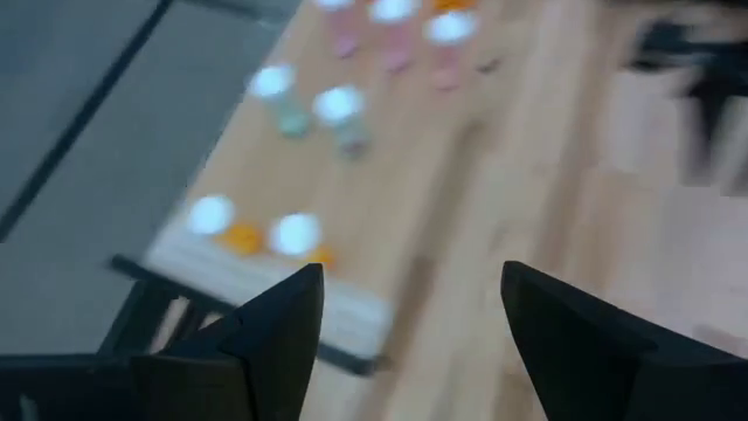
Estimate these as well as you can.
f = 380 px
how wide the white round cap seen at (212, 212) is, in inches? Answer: roughly 1 in
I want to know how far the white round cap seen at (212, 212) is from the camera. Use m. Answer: 0.24 m from the camera.
